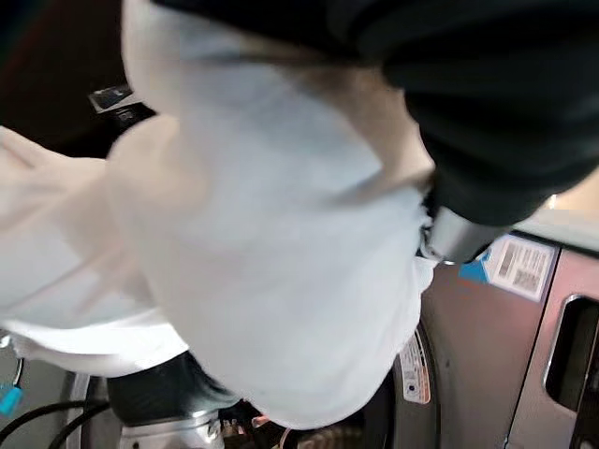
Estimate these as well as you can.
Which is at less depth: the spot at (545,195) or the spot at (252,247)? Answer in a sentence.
That would be the spot at (545,195).
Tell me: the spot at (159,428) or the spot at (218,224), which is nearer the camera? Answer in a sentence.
The spot at (218,224) is nearer.
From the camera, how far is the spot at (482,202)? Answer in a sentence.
I'd say 6.9 cm.
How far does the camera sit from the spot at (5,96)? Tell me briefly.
Around 20.2 cm.
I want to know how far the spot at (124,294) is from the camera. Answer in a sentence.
Its depth is about 12.1 cm.
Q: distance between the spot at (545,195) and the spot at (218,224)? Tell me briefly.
Roughly 7.5 cm.
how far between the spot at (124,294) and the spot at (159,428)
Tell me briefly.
Looks like 12.8 cm.
